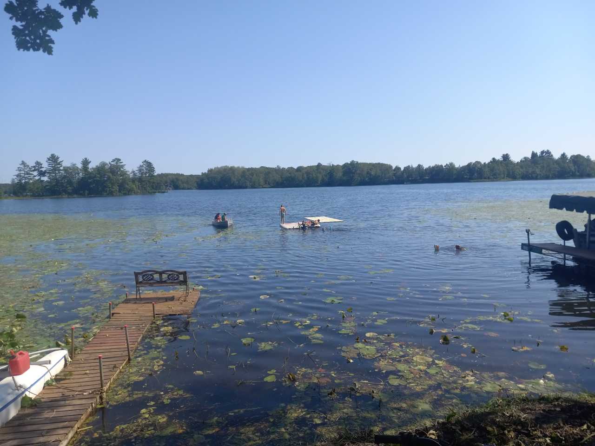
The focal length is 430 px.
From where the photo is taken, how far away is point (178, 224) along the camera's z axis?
47.0m

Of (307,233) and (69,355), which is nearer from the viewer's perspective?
(69,355)

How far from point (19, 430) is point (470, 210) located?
55.8 m

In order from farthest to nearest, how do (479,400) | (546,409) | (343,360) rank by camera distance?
(343,360) > (479,400) > (546,409)

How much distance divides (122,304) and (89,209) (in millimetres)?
73276

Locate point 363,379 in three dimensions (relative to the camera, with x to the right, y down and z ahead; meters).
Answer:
(1.36, 3.23, 8.89)

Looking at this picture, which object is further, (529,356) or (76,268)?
(76,268)

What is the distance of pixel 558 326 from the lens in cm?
1221

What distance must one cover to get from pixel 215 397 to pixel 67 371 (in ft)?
11.2

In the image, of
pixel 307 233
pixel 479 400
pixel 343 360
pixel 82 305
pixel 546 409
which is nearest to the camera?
pixel 546 409

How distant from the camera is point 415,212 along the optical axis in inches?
2165

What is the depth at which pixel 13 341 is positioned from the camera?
10.4 m

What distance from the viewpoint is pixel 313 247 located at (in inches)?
1070

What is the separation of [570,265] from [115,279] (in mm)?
21407

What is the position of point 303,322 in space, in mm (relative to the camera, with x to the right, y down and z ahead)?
(171, 2912, 12672)

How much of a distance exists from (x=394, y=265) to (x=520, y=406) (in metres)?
14.7

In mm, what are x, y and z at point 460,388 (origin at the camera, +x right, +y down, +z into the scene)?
(3172, 3217, 8406)

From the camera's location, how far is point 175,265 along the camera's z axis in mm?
22312

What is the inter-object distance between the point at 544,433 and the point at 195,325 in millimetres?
9333

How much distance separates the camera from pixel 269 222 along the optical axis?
4588 centimetres

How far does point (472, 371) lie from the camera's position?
916 cm

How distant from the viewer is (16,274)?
20922mm

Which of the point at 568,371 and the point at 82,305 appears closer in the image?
the point at 568,371
